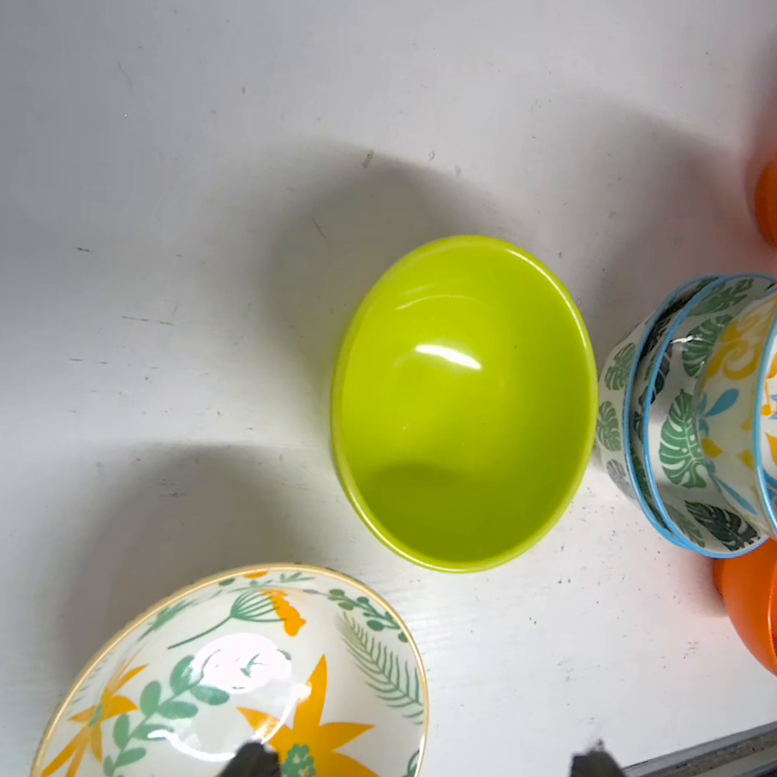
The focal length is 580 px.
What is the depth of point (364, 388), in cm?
22.9
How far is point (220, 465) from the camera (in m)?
0.218
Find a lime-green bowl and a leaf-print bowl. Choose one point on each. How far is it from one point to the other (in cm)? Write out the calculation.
Lime-green bowl: pixel (466, 359), depth ≈ 24.4 cm
Leaf-print bowl: pixel (271, 655), depth ≈ 22.7 cm
Offset in the image plane ≈ 13.6 cm
Depth offset = 24.4 − 22.7 = 1.7 cm
Total distance = √(offset in the image plane² + depth offset²) = √(13.6² + 1.7²) = 13.7 cm
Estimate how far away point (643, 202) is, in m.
0.306
